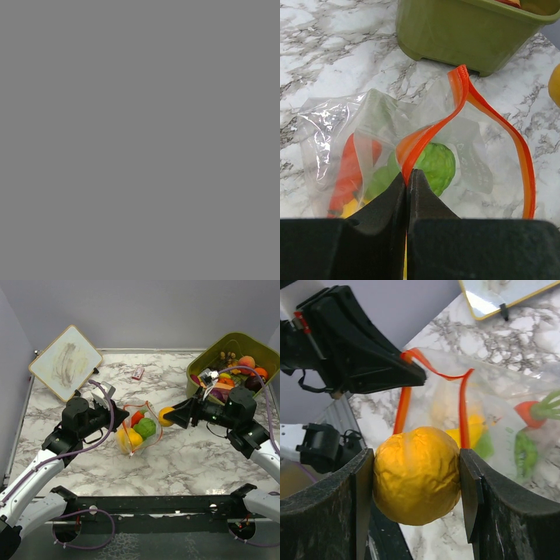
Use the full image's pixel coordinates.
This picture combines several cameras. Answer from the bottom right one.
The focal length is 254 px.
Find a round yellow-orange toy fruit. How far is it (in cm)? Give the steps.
Location: (417, 475)
Endpoints: (416, 428), (416, 526)
Size in pixels = 526 − 428 = 98 px
Real size ≈ 5.1 cm
Distance = focal length × real size ÷ size in pixels = 254 × 5.1 ÷ 98 = 13.2 cm
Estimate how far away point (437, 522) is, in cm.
43.1
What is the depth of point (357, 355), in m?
0.25
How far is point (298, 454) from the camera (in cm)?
48.2
